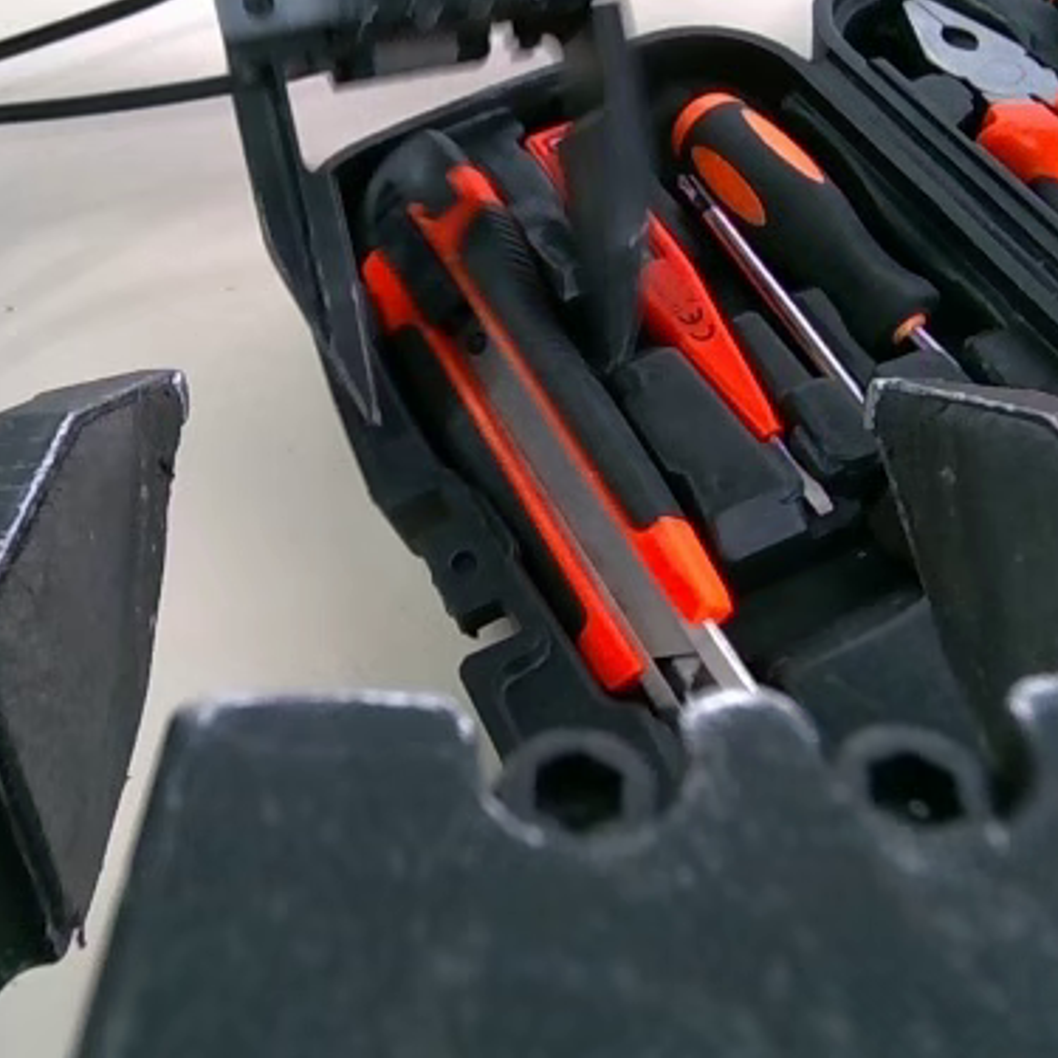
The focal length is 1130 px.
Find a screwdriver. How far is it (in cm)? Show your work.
Position in the image: (808, 255)
Edge pixels: (775, 264), (845, 198)
Apparent span = sqrt((845 - 775)**2 + (264 - 198)**2) = 96 px
Real span ~ 2.2 cm
Distance = focal length * real span / apparent span = 1130 * 2.2 / 96 = 25.9 cm
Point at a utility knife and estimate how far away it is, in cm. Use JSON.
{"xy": [537, 427], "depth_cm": 22.9}
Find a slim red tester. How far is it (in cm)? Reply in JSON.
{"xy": [681, 311], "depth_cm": 24.5}
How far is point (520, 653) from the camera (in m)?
0.20
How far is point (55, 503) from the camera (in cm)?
7.0
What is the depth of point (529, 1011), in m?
0.04
